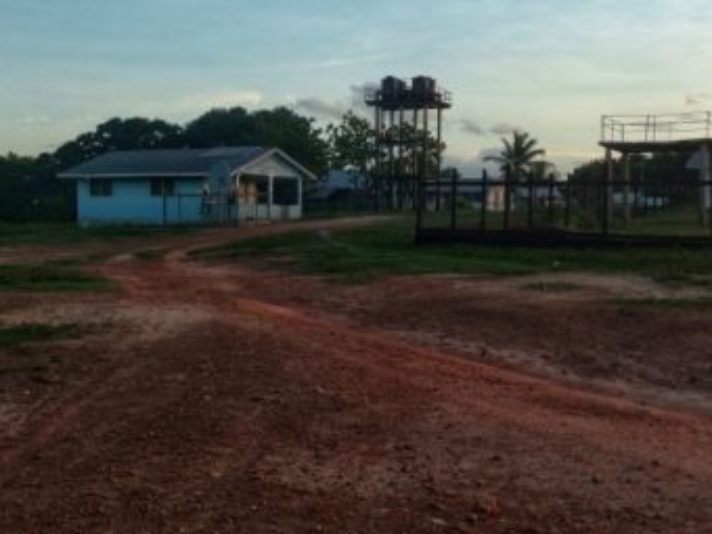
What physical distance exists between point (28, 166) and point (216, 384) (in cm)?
6107

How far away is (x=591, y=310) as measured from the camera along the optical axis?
14152 mm

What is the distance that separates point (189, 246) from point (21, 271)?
1228cm

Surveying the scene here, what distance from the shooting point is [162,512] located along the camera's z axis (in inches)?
230

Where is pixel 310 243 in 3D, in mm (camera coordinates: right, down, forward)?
(-1255, -642, 29600)

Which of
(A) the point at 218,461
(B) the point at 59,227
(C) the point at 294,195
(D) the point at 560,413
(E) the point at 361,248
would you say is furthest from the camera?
(C) the point at 294,195

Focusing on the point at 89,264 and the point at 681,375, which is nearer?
the point at 681,375

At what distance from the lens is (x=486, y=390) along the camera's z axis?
9376 mm

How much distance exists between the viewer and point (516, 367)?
1121cm

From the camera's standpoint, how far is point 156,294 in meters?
17.0

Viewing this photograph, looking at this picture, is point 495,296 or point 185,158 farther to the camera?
point 185,158

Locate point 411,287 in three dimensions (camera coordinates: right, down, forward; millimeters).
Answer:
(905, 339, 17670)

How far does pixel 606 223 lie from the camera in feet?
80.4

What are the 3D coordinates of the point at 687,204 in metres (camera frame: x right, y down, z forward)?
(16.48, -3.15, 53.91)

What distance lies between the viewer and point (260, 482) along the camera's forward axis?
20.9 ft

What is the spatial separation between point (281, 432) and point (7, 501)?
215 centimetres

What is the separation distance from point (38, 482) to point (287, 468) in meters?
1.51

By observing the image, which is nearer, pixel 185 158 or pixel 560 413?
pixel 560 413

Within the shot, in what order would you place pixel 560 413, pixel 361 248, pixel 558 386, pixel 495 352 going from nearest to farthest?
1. pixel 560 413
2. pixel 558 386
3. pixel 495 352
4. pixel 361 248

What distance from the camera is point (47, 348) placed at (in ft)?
36.2

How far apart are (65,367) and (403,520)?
211 inches

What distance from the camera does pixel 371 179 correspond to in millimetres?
65365

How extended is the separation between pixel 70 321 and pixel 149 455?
6.47m
